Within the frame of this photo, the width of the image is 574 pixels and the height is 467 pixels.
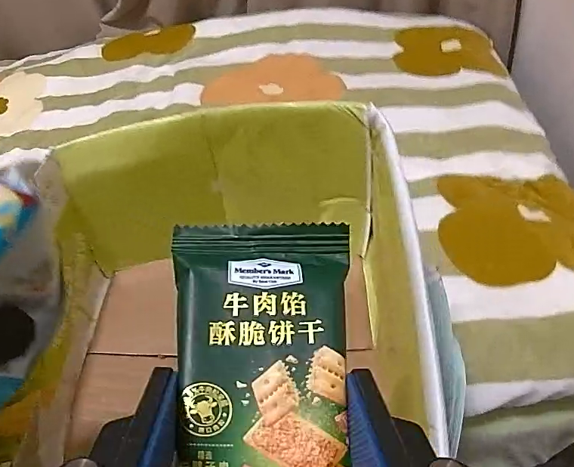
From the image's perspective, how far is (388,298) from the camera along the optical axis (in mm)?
266

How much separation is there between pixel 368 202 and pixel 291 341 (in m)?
0.250

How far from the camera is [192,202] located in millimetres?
365

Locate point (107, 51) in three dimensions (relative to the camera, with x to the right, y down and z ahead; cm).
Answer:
(-47.6, -49.9, 112.0)

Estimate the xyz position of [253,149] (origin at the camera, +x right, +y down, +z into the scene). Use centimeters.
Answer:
(-2.4, -6.3, 34.0)

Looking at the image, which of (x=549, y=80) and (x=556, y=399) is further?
(x=549, y=80)

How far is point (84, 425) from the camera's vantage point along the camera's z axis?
28.9cm

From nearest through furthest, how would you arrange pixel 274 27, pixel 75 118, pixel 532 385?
1. pixel 532 385
2. pixel 75 118
3. pixel 274 27

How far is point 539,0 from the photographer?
950 mm

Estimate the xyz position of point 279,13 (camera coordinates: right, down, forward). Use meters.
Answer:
(-0.012, -0.571, 1.106)

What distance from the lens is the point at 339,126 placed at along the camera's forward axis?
0.320 meters

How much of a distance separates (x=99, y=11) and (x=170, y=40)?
1.355ft

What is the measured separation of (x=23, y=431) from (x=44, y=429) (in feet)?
0.070

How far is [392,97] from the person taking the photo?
0.845 metres

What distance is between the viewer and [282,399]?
0.103 meters

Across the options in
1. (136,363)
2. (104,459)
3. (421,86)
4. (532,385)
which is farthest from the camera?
(421,86)

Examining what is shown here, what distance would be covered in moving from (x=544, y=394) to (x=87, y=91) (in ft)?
3.624

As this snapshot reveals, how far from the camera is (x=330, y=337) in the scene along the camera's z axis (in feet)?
0.375

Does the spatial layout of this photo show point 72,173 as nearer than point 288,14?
Yes

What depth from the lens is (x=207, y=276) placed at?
0.122m

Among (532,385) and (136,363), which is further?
(532,385)

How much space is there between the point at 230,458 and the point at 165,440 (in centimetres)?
1.6

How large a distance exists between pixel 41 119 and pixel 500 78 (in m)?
1.026
